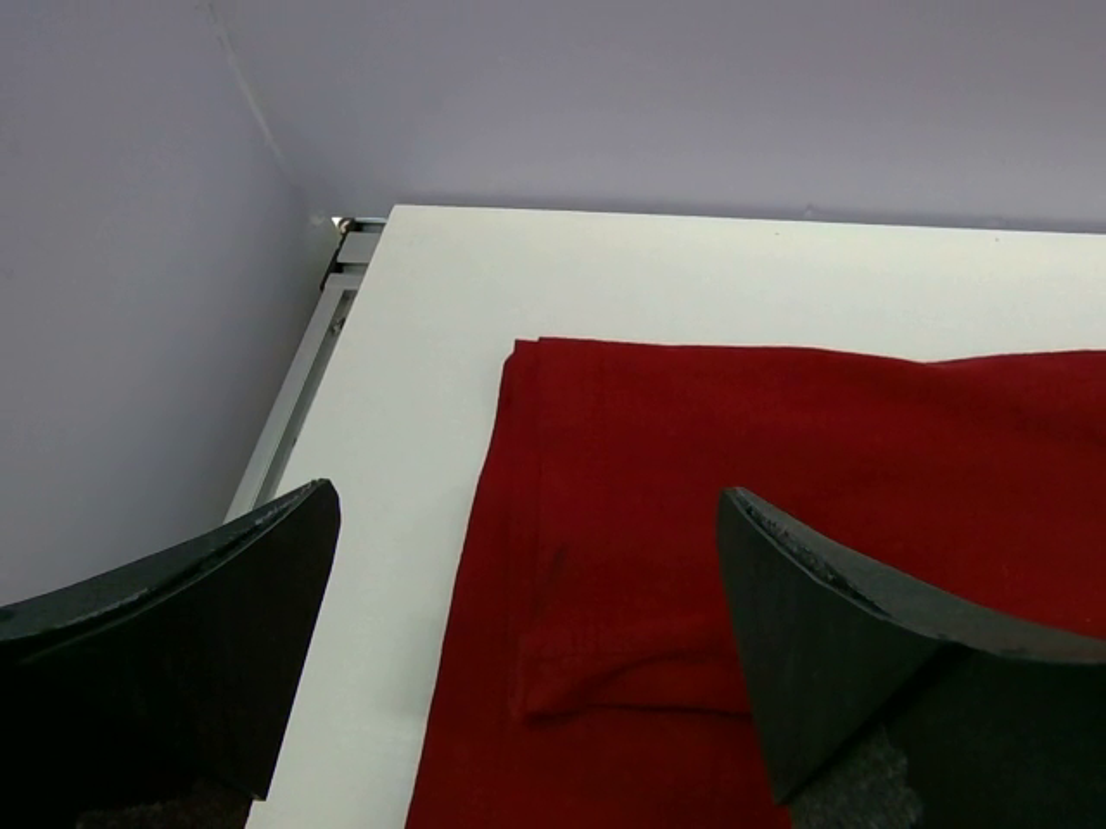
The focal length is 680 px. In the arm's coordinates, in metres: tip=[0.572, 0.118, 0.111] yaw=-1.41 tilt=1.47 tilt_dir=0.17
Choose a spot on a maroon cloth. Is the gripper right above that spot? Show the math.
Maroon cloth: pixel (590, 698)
Spot straight below the gripper: (562, 616)
Offset right in the image ≈ 0.008 m
Offset up in the image ≈ -0.025 m
Image right, in the arm's axes = (cos(yaw), sin(yaw)) = (cos(-1.41), sin(-1.41)) = (0.160, -0.987)
Image up, in the arm's axes = (-sin(yaw), cos(yaw)) = (0.987, 0.160)
Move = offset right * image right + offset up * image up = 0.008 * (0.160, -0.987) + (-0.025) * (0.987, 0.160) = (-0.023, -0.012) m
Goal = tip + move = (0.572, 0.118) + (-0.023, -0.012) = (0.549, 0.106) m
Distance to move = sqrt((-0.023)^2 + (-0.012)^2) = 0.026 m
Lined up (within 0.02 m)? 0.026 >= 0.02, so no
